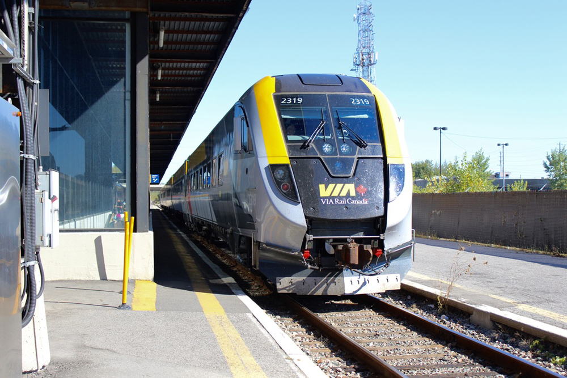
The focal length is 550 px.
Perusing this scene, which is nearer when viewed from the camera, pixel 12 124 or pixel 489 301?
pixel 12 124

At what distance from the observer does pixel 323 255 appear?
7.54 m

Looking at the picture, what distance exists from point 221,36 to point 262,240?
7.00m

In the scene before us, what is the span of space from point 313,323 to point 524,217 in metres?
11.4

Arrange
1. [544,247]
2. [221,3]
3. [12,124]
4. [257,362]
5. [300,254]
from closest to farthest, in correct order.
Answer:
1. [12,124]
2. [257,362]
3. [300,254]
4. [221,3]
5. [544,247]

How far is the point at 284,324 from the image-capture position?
7.30m

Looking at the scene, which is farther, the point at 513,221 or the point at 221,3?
the point at 513,221

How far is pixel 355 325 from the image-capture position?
23.7ft

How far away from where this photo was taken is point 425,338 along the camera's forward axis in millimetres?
6543

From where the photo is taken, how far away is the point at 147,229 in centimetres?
935

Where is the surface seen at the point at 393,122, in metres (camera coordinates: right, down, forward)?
(1.65, -1.00, 8.23)

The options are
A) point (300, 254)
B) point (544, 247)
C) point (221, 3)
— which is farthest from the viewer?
point (544, 247)

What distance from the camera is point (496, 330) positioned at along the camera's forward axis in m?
6.84

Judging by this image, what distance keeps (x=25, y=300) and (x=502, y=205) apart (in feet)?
51.4

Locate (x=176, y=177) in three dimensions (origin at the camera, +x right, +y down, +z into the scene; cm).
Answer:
(-579, -61, 2988)

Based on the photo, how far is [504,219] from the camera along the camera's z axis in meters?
17.2

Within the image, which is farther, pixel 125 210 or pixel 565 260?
pixel 565 260

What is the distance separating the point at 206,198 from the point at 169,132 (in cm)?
1459

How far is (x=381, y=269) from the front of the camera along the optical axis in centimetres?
766

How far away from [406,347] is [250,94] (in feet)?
14.5

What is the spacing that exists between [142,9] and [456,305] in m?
6.90

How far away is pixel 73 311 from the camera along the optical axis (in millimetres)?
6699

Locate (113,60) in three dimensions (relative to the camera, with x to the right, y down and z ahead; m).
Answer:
(-3.00, -2.26, 9.70)
